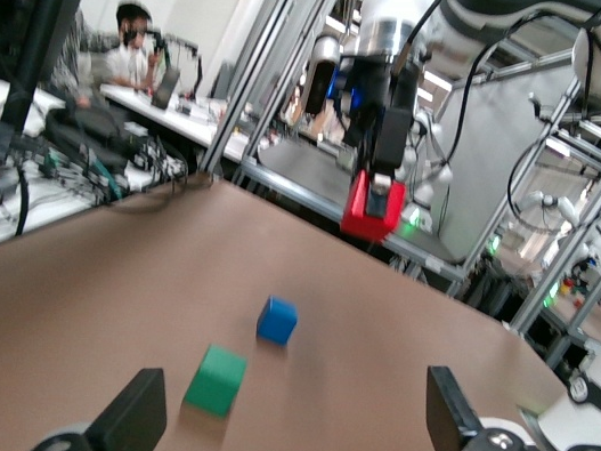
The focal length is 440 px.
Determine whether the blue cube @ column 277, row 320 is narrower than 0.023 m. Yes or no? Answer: No.
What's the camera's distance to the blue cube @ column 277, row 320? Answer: 0.677 m.
